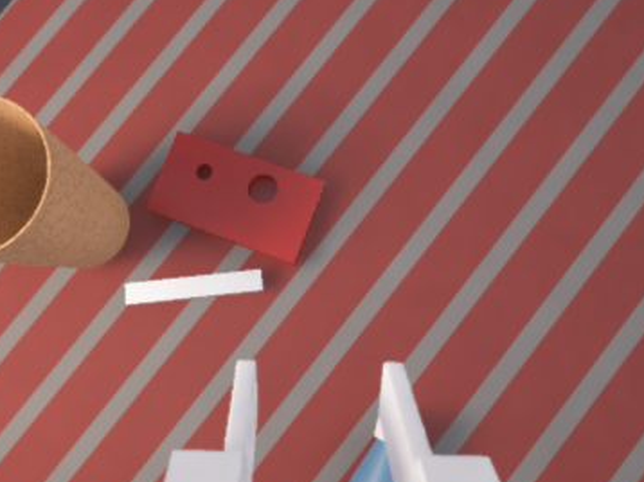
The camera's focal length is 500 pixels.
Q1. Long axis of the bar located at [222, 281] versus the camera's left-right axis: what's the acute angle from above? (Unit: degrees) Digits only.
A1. 6

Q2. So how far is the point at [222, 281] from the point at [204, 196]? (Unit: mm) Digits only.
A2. 70

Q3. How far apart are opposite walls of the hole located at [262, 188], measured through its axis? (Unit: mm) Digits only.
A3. 24

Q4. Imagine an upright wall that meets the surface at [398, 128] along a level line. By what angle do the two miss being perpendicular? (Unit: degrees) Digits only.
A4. 0

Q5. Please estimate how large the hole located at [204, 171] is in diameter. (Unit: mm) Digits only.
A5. 13

